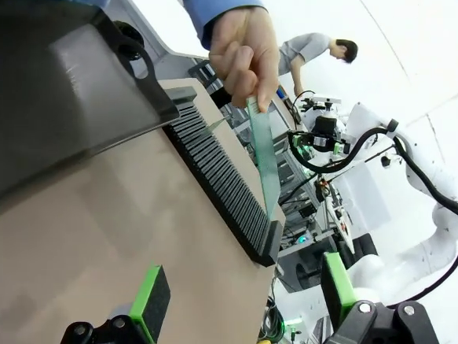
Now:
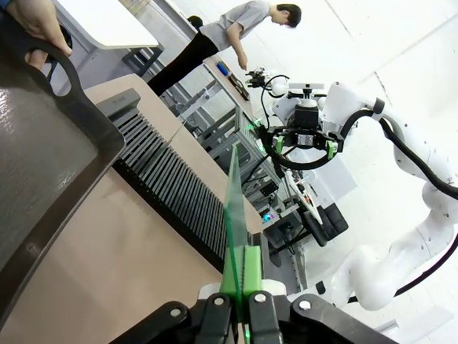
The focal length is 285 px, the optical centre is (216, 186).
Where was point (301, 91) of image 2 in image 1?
[323, 104]
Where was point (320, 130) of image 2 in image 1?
[335, 136]
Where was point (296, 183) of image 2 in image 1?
[334, 209]
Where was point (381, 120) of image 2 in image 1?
[394, 138]
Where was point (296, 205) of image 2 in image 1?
[331, 231]
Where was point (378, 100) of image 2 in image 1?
[393, 120]
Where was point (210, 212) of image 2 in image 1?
[237, 190]
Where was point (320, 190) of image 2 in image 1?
[356, 219]
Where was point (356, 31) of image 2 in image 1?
[412, 71]
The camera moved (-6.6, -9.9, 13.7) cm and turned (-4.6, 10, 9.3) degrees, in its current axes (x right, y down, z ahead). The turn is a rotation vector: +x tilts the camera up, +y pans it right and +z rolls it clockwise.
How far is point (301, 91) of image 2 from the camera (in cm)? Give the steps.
Same point in image 1: (323, 104)
Lens distortion: too large to triangulate
Estimated depth ≈ 56.4 cm
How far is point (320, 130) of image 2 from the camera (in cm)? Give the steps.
Same point in image 1: (335, 136)
Lens distortion: too large to triangulate
Estimated depth ≈ 56.1 cm
